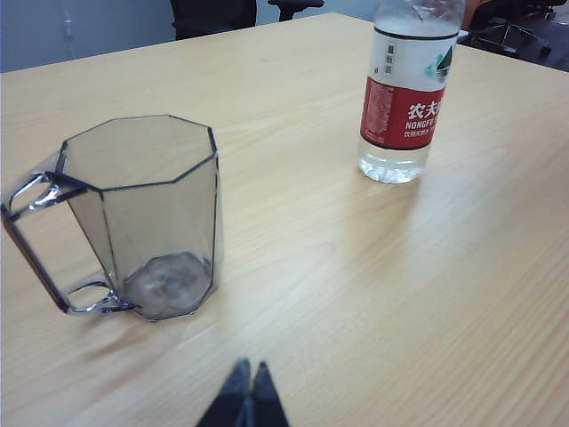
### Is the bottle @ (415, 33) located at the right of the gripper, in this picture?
yes

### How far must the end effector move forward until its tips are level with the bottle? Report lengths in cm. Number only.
25.6

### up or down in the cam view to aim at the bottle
up

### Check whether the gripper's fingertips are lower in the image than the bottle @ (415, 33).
yes

